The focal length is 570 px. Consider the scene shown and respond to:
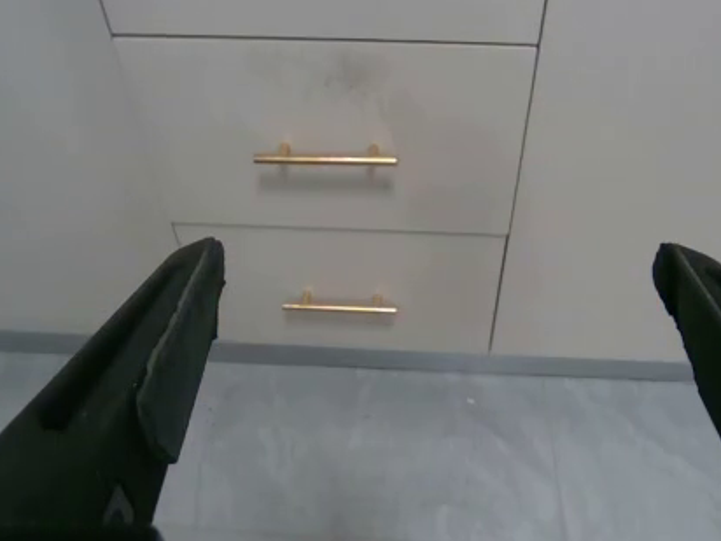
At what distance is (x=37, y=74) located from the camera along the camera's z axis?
61.3 centimetres

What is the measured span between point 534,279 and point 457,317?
131 mm

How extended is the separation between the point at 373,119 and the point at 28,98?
0.373 meters

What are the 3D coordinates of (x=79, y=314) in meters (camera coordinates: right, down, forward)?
(-0.437, 0.069, 0.917)

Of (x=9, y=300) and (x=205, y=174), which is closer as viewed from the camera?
(x=205, y=174)

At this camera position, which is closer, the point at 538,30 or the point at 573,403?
the point at 538,30

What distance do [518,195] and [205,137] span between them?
37.1cm

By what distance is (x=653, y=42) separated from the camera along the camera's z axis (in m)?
0.535

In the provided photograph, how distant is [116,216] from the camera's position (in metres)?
0.749

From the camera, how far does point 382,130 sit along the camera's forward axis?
2.057 feet

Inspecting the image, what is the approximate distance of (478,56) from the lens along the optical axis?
560 mm

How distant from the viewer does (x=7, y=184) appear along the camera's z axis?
729 mm

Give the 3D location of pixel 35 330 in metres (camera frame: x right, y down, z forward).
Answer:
(-0.531, 0.098, 0.966)

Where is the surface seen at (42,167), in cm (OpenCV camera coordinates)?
(-37.8, -12.4, 70.4)

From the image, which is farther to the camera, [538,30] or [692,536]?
[692,536]

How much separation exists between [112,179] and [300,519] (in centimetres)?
50.7

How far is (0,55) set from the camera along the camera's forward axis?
602 millimetres

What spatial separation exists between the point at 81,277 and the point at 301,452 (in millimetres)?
408

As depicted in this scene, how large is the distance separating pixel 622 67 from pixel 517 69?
4.20 inches

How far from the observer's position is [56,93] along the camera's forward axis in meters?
0.626

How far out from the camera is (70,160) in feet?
2.265
